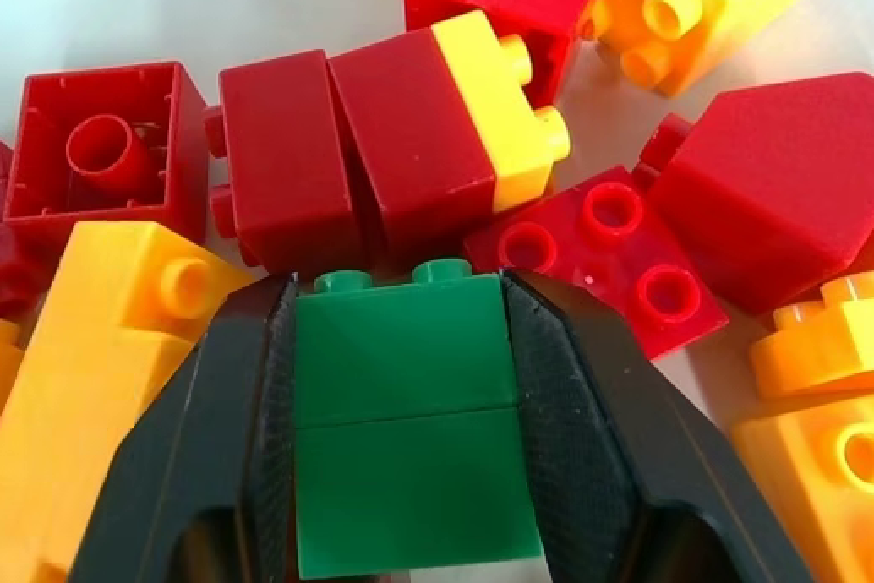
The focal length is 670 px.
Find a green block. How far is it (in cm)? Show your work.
Location: (404, 492)
Edges: (405, 420), (420, 566)
Span in pixels = √((420 − 405)² + (566 − 420)²) = 147 px
True span ≈ 1.8 cm
Distance from the camera = focal length × true span / span in pixels = 670 × 1.8 / 147 = 8.2 cm
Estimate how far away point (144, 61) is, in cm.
14.2
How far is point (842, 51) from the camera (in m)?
0.129
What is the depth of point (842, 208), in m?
0.091
